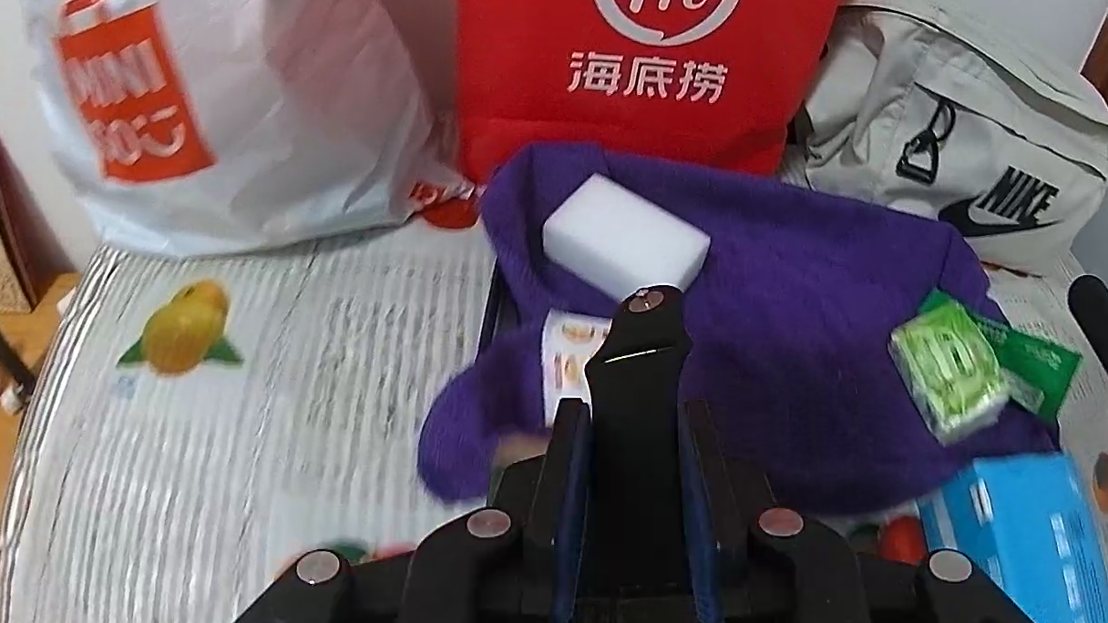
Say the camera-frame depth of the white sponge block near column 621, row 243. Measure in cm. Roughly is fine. approximately 30 cm
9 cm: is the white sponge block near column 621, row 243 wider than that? no
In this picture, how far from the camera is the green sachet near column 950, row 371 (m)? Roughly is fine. approximately 0.29 m
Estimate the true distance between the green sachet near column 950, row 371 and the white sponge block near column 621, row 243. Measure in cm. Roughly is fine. approximately 21 cm
